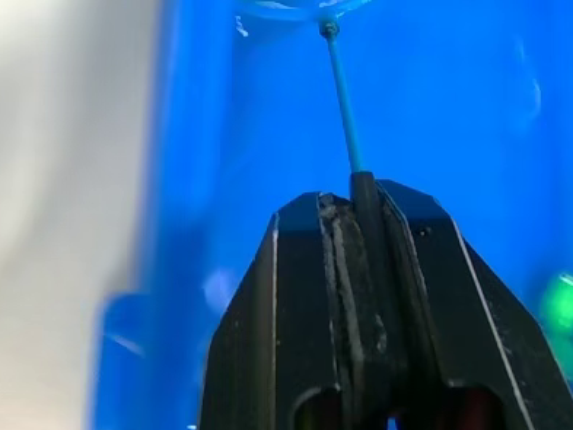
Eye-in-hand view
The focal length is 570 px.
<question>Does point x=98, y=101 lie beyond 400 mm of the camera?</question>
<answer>No</answer>
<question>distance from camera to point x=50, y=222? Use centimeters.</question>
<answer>17.1 cm</answer>
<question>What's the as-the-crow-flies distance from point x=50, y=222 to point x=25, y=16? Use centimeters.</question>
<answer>6.4 cm</answer>
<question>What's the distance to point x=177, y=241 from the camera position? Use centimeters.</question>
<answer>11.1 cm</answer>
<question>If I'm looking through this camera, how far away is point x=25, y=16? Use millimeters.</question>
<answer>174 mm</answer>
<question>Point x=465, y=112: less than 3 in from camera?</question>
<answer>No</answer>
